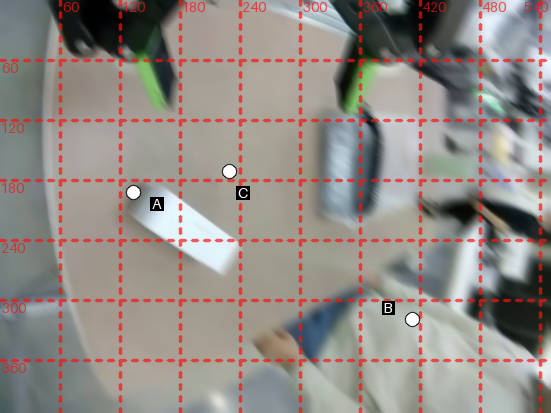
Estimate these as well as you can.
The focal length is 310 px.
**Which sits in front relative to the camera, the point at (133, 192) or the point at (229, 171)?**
The nearer one is the point at (133, 192).

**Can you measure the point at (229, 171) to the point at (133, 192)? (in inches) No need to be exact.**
Roughly 6 in.

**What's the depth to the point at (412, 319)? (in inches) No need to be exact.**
The camera is 26 in from the point at (412, 319).

